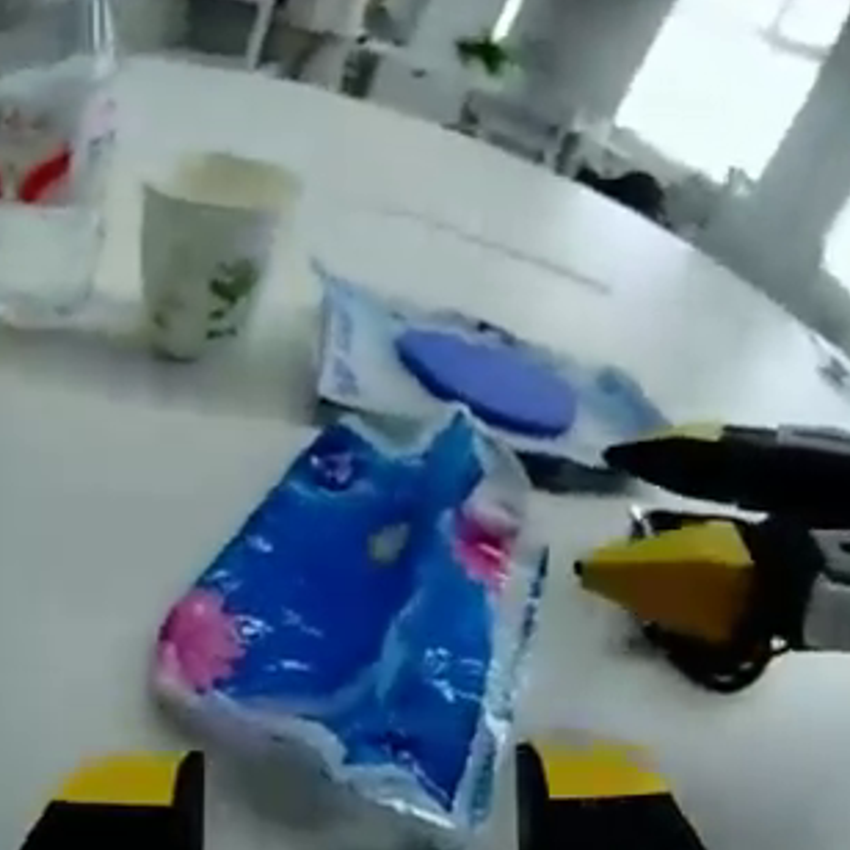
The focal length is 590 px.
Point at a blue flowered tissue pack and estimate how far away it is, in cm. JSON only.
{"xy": [354, 636], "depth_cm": 17.6}
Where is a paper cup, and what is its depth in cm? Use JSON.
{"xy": [213, 216], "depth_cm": 19.1}
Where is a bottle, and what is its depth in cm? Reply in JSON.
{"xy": [48, 125], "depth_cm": 16.5}
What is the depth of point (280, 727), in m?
0.128
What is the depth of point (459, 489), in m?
0.192
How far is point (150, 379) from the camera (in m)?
0.237
